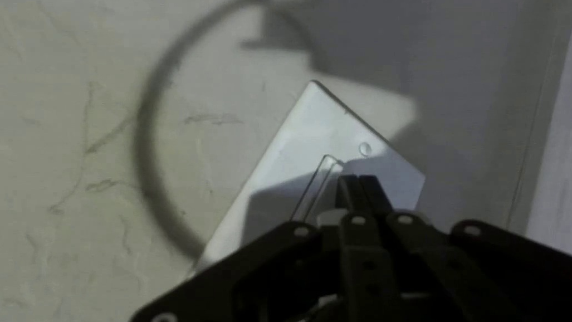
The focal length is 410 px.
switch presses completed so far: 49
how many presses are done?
49 switch presses are done so far.
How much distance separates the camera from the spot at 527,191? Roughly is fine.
Close to 27cm.
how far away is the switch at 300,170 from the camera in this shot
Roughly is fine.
Roughly 19cm from the viewpoint.
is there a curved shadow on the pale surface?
Yes, a dark curved shadow shows on the left side.
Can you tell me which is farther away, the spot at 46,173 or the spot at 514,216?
I think the spot at 514,216.
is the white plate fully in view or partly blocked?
Partly blocked by the gripper
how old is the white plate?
Can't tell its age from the photo.
